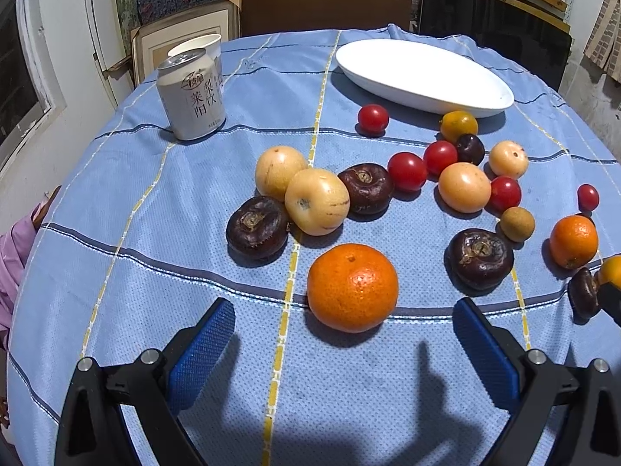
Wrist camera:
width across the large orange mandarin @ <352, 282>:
4.4 cm.
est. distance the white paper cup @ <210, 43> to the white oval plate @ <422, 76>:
29.9 cm.
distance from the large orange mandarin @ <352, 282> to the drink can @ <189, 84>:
22.7 cm.
